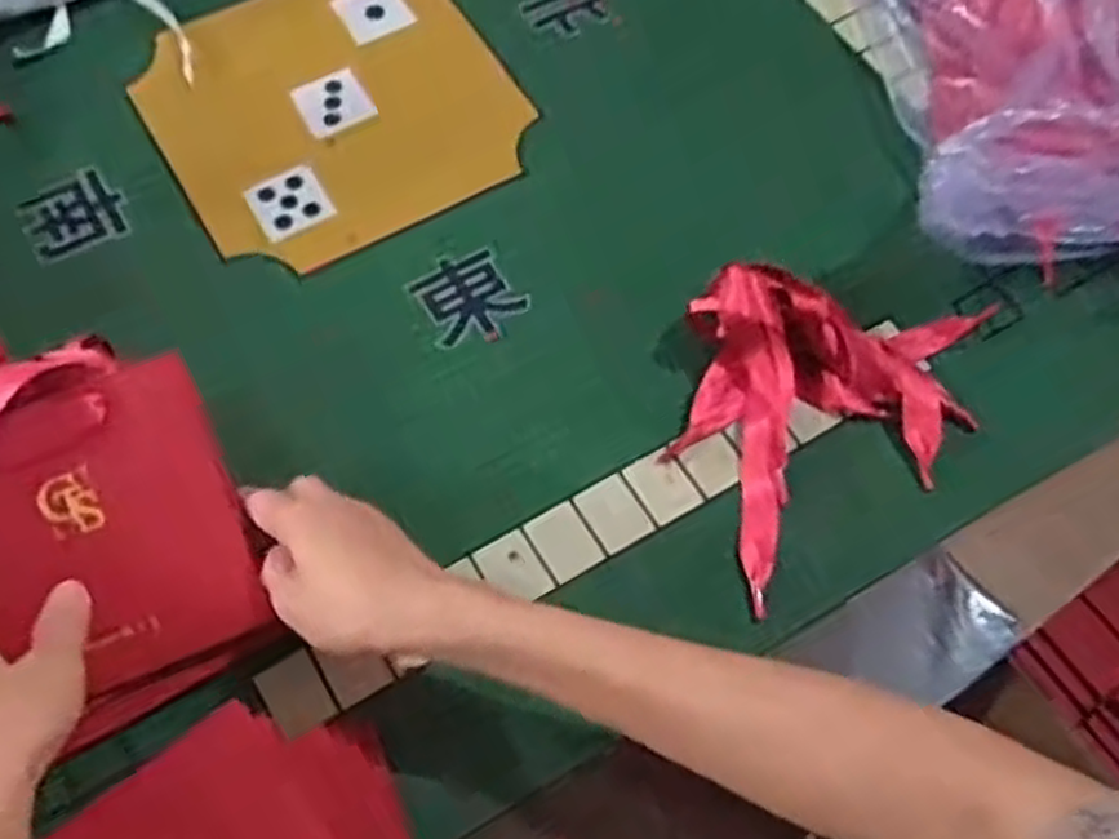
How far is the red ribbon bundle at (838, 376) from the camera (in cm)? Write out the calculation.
Endpoints: (762, 263), (762, 619)
True size: about 18.9 cm
Size in pixels = 619 - 263 = 356 px
Focal length: about 960 px
Distance from the camera = focal length * true size / size in pixels = 960 * 18.9 / 356 = 51.0 cm
